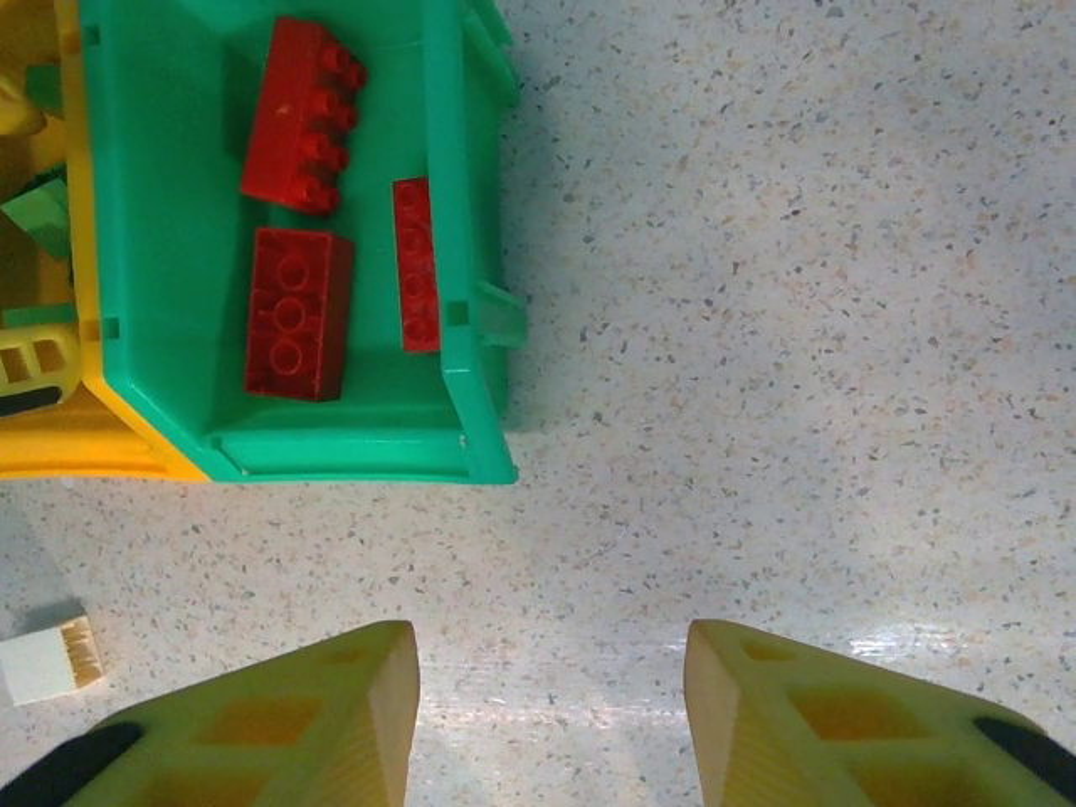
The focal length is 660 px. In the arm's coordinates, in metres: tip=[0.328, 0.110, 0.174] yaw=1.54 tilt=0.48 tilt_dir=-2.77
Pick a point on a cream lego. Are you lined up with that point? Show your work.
Cream lego: pixel (42, 659)
Spot straight below the gripper: (635, 491)
Error right in the picture ≈ -0.271 m
Error up in the picture ≈ -0.081 m
Picture right, in the arm's axes = (cos(yaw), sin(yaw)) = (cos(1.54), sin(1.54)) = (0.031, 1.000)
Picture up, in the arm's axes = (-sin(yaw), cos(yaw)) = (-1.000, 0.031)
Move = error right × picture right + error up × picture up = -0.271 × (0.031, 1.000) + (-0.081) × (-1.000, 0.031) = (0.073, -0.274) m
Goal = tip + move = (0.328, 0.110) + (0.073, -0.274) = (0.401, -0.164) m
Length of the move = √(0.073² + (-0.274)²) = 0.284 m
Lined up (within 0.02 m)? 0.284 ≥ 0.02, so no
